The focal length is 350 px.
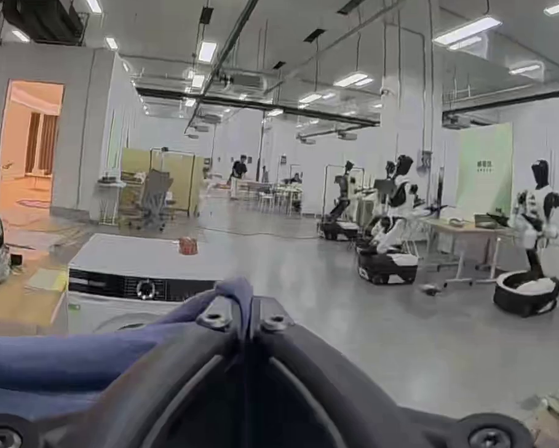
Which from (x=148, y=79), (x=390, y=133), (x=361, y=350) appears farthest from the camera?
(x=148, y=79)

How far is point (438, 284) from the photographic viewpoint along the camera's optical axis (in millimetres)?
4124

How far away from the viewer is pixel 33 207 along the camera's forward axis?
5.336m

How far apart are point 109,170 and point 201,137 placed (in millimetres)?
2389

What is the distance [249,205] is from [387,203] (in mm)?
3901

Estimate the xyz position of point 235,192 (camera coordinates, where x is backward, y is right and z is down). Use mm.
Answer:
(-7614, -954, -672)

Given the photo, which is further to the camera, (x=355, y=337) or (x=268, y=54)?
(x=268, y=54)

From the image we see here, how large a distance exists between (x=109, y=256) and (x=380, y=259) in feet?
10.949

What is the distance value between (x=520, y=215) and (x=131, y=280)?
12.141 feet

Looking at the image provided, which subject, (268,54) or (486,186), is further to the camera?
(268,54)

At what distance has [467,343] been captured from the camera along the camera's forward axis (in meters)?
2.622

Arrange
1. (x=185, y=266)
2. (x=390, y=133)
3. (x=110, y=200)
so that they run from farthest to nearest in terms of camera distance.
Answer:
(x=390, y=133) → (x=110, y=200) → (x=185, y=266)

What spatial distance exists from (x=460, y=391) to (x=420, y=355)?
1.755 feet

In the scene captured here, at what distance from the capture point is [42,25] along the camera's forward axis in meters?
3.910

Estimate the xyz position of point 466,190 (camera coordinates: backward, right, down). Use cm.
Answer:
(-469.6, 274.3, -37.3)

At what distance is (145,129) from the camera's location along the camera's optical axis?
7.308m

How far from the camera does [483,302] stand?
353.4cm

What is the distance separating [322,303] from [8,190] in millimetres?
5746

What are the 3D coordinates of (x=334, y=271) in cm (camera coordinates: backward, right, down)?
(-475.2, 75.1, 65.2)

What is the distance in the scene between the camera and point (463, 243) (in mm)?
4531

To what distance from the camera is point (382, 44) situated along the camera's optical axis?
21.757ft

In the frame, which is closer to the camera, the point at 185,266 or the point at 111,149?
the point at 185,266

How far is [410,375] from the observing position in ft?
7.332
